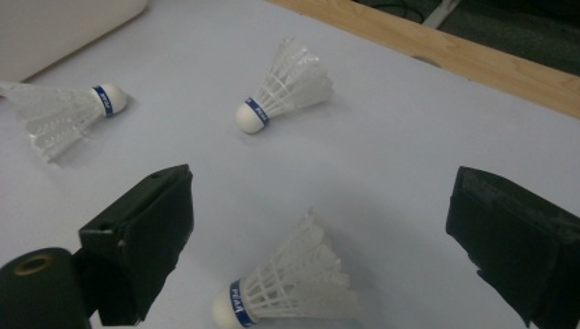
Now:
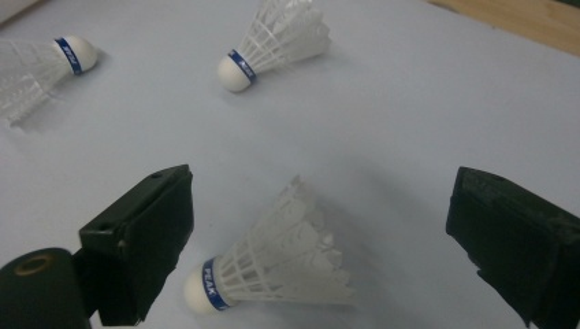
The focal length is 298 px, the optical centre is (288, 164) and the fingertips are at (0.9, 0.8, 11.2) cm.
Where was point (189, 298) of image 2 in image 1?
[217, 316]
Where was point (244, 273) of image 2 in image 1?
[268, 291]
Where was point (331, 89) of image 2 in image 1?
[334, 131]
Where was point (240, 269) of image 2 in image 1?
[264, 288]
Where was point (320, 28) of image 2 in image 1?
[325, 81]
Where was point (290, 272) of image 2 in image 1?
[309, 288]
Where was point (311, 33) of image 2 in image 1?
[317, 85]
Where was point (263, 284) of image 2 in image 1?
[285, 301]
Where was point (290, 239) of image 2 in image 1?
[310, 259]
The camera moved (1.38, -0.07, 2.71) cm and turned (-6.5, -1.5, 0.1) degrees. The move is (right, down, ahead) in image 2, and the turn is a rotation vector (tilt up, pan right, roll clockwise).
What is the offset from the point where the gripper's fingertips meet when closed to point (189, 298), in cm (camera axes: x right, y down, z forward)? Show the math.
Match in image 1: (217, 316)
Lens distortion: small
Without the rotation = (217, 316) rotated by (6.5, 1.5, -0.1) degrees = (229, 275)
Disparity in x = 229 - 189 = 40 px
Pixels from centre = 229 - 288 = -59 px
Depth = (focal length * move right - pixels from centre * move ahead) / disparity = (298 * 1.38 - (-59) * 2.71) / 40 = (411.24 - (-159.89)) / 40 = 571.13 / 40 = 14.3 cm
Right of the camera = (x - centre x) * depth / focal length = (189 - 288) * 14.3 / 298 = -4.8 cm
Down from the camera = (y - centre y) * depth / focal length = (298 - 164) * 14.3 / 298 = 6.4 cm
Offset = (right, down, depth) - fingertips = (-4.8, 6.4, 14.3) - (0.9, 0.8, 11.2) = (-5.7, 5.6, 3.1) cm
Between the fingers? no
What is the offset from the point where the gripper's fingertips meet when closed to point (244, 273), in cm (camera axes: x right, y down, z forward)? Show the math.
Match in image 1: (268, 291)
Lens distortion: small
Without the rotation = (268, 291) rotated by (6.5, 1.5, -0.1) degrees = (277, 253)
Disparity in x = 277 - 244 = 33 px
Pixels from centre = 277 - 288 = -11 px
Depth = (focal length * move right - pixels from centre * move ahead) / disparity = (298 * 1.38 - (-11) * 2.71) / 33 = (411.24 - (-29.81)) / 33 = 441.05 / 33 = 13.4 cm
Right of the camera = (x - centre x) * depth / focal length = (244 - 288) * 13.4 / 298 = -2.0 cm
Down from the camera = (y - centre y) * depth / focal length = (273 - 164) * 13.4 / 298 = 4.9 cm
Offset = (right, down, depth) - fingertips = (-2.0, 4.9, 13.4) - (0.9, 0.8, 11.2) = (-2.9, 4.1, 2.2) cm
Between the fingers? no
